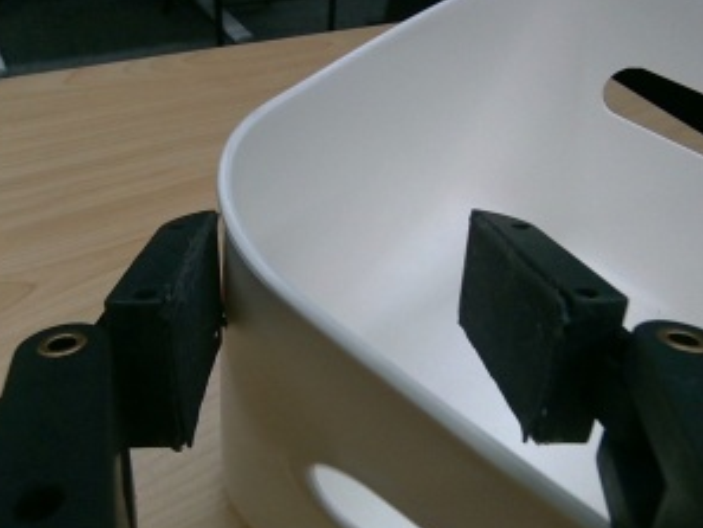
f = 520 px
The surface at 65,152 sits 29.4 cm from the camera.
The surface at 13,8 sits 158.0 cm from the camera.
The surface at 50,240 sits 25.1 cm from the camera.
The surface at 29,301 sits 22.7 cm from the camera.
